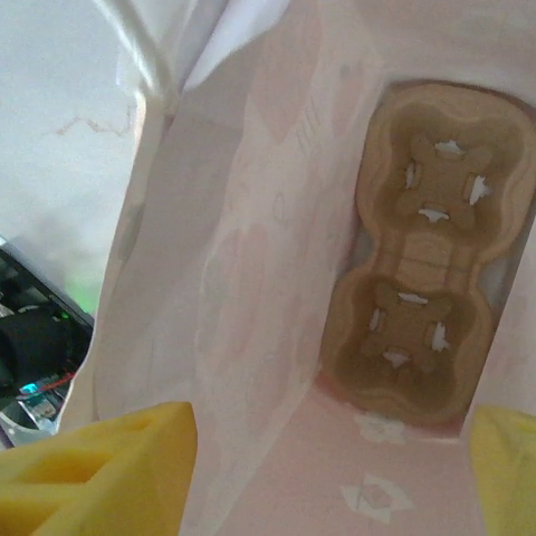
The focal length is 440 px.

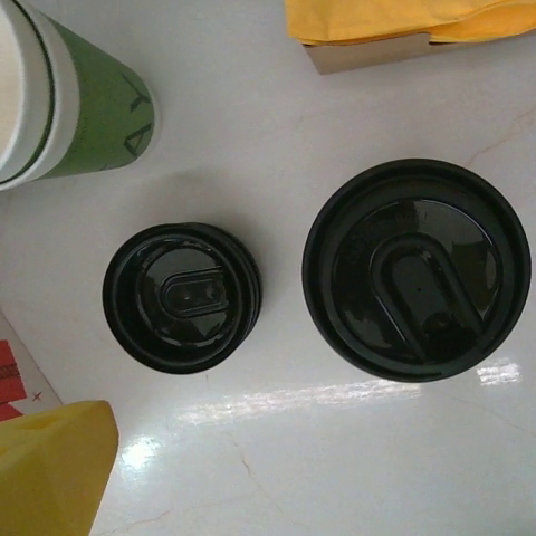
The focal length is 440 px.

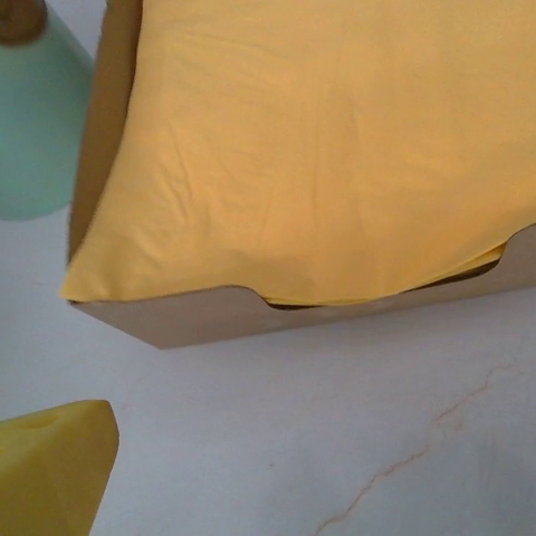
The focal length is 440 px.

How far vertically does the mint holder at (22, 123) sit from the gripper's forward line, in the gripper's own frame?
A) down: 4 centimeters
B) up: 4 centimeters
B) up: 4 centimeters
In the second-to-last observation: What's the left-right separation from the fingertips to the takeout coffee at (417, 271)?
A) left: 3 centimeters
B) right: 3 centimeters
B) right: 3 centimeters
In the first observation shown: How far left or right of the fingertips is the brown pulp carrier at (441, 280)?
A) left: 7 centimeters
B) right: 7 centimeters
B) right: 7 centimeters
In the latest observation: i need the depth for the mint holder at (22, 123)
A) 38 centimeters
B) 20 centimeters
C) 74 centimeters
B) 20 centimeters
